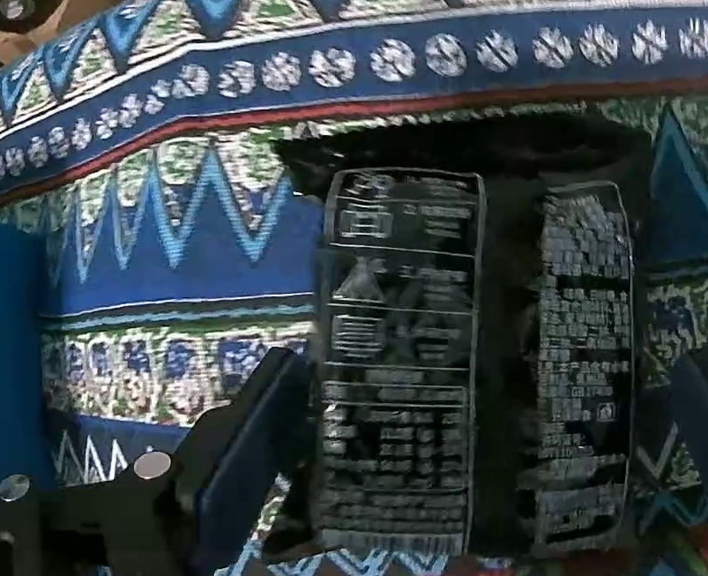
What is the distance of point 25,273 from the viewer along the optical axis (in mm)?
170

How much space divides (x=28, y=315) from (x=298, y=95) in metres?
0.126

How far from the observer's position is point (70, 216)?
16.8 centimetres

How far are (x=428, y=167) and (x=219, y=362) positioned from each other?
0.234 feet

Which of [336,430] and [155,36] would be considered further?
[155,36]

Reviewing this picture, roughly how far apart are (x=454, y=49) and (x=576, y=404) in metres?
0.093

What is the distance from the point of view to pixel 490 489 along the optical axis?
100 millimetres

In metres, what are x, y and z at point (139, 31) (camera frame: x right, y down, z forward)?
(-0.074, -0.078, 0.153)

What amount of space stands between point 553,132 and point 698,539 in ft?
0.385

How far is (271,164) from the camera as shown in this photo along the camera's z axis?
139 mm

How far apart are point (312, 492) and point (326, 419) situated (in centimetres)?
1.7

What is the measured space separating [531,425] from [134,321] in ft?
0.351

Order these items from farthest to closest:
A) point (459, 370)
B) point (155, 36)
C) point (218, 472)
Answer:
point (155, 36) > point (459, 370) > point (218, 472)

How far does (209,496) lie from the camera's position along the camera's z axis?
7.7 centimetres

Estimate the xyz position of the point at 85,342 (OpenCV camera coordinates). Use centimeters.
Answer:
(-8.7, 2.0, 15.8)

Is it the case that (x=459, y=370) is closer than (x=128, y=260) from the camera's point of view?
Yes

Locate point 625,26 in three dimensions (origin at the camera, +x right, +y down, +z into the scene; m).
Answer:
(0.070, -0.069, 0.118)

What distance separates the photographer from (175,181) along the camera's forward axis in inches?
5.59

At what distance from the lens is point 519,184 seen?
10.7cm

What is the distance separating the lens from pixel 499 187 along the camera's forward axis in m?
0.106

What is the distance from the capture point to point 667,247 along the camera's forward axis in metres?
0.122

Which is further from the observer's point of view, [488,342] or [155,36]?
[155,36]

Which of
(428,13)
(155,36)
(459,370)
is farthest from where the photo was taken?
(155,36)
